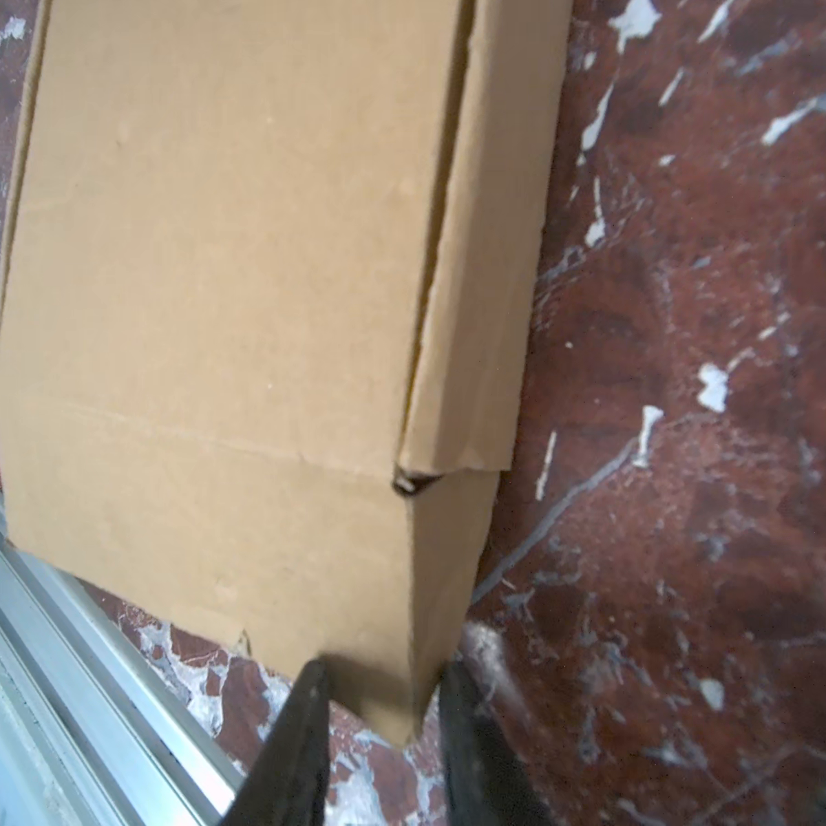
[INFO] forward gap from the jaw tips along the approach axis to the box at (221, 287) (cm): 4
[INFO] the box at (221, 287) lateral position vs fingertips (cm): left: 3
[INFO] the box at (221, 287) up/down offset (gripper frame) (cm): up: 7
